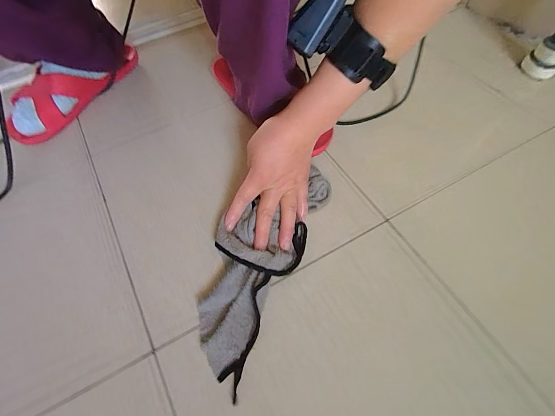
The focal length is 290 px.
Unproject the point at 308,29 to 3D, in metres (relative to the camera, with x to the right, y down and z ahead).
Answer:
(0.027, -0.159, 0.267)

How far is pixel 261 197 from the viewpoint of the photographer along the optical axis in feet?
1.094

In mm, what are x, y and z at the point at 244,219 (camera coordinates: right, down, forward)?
(-40, 14, 338)

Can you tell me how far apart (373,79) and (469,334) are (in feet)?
0.893

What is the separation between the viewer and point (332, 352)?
0.937 feet

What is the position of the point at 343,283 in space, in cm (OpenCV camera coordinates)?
(7.3, 8.5, 32.1)

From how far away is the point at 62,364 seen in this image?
0.278 meters

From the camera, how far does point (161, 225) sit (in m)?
0.357

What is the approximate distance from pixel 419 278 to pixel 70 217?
438 millimetres

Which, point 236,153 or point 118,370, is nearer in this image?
point 118,370

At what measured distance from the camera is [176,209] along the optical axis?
1.213 feet

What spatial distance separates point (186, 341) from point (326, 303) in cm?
15.2

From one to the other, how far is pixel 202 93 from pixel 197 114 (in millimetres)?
57

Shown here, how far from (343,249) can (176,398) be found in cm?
23.2

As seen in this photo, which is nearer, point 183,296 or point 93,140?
point 183,296

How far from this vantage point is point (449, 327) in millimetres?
310

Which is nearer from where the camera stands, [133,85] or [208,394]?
[208,394]

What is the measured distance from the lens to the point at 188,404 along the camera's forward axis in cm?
25.9

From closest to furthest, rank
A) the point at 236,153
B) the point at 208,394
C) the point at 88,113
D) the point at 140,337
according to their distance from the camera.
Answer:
1. the point at 208,394
2. the point at 140,337
3. the point at 236,153
4. the point at 88,113

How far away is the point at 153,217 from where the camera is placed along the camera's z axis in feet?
1.189

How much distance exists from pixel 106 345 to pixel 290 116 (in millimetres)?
305

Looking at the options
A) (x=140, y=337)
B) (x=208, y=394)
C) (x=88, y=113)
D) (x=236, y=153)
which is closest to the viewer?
(x=208, y=394)

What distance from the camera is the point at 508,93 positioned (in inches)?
19.58
